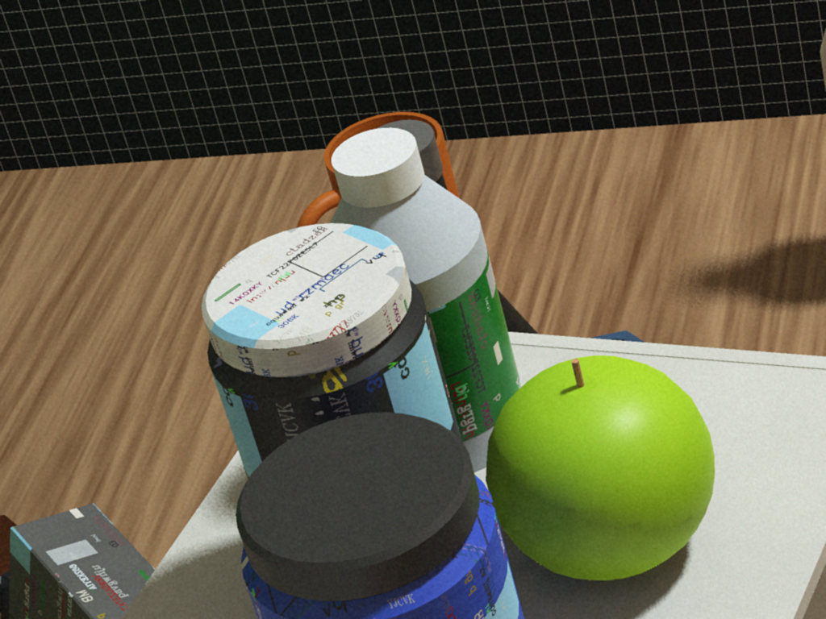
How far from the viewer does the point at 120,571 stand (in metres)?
1.010

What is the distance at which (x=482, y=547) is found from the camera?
2.393 feet

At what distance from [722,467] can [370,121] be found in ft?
2.006

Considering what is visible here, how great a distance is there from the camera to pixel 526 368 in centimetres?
95.0

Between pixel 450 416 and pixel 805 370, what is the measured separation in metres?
0.151

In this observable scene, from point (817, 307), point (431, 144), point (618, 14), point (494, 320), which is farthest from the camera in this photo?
point (618, 14)

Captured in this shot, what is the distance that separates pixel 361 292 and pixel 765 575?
0.543 ft

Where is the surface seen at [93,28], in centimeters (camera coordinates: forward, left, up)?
(186.8, 23.9, 21.0)

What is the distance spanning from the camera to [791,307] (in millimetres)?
1351

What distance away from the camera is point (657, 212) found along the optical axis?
4.774 feet

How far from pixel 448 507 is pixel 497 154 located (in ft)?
2.770

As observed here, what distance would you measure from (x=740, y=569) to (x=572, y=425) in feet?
0.266

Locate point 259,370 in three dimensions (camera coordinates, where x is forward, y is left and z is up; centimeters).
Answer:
(79.5, 4.9, -1.9)

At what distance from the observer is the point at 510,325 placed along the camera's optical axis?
1.033 meters

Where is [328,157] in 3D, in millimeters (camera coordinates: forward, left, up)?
(1427, 48, 87)

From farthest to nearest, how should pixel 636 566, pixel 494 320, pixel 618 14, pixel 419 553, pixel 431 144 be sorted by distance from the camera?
1. pixel 618 14
2. pixel 431 144
3. pixel 494 320
4. pixel 636 566
5. pixel 419 553

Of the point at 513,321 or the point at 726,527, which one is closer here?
the point at 726,527

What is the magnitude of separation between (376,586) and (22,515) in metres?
0.674

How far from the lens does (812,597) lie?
984 mm

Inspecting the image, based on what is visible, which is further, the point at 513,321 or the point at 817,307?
the point at 817,307

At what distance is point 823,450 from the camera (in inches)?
34.37

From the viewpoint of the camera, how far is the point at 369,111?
73.16 inches
